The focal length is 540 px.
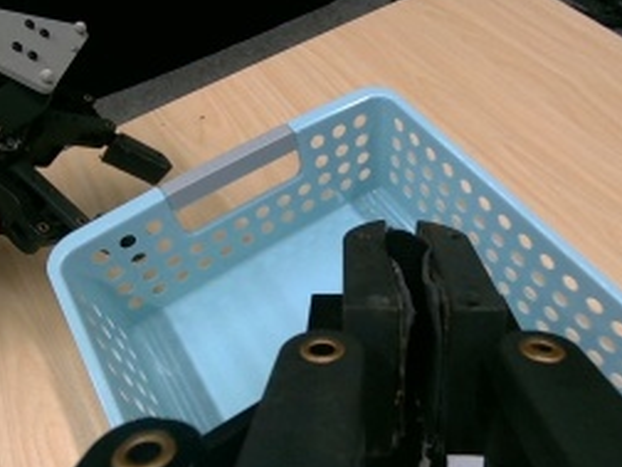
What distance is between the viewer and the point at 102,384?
23.0 cm

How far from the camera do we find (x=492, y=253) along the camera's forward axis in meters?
0.294

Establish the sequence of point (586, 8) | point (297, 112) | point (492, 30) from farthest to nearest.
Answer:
1. point (586, 8)
2. point (492, 30)
3. point (297, 112)

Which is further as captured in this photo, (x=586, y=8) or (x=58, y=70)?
(x=586, y=8)

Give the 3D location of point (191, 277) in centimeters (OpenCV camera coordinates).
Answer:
(-7.2, 2.7, 33.5)

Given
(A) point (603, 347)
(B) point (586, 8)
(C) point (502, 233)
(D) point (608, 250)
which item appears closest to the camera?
(A) point (603, 347)

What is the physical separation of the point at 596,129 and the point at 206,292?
311mm

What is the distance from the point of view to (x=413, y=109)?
308mm

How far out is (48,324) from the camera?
348mm

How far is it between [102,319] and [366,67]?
29.9 centimetres

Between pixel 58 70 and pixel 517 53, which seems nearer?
pixel 58 70

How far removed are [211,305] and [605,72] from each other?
14.43 inches

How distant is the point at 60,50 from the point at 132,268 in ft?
0.392

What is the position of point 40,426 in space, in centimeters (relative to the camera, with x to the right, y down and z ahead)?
(-15.0, 10.7, 31.1)

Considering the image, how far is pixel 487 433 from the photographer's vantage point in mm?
76

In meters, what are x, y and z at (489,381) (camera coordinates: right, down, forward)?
(0.025, 0.020, 0.072)

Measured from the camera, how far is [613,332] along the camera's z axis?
236 mm

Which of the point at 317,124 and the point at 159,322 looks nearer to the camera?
the point at 317,124

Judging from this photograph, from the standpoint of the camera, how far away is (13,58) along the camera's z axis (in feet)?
0.871

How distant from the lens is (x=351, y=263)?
0.094 metres

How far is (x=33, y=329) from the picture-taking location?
0.347 m

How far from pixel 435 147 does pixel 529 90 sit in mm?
183
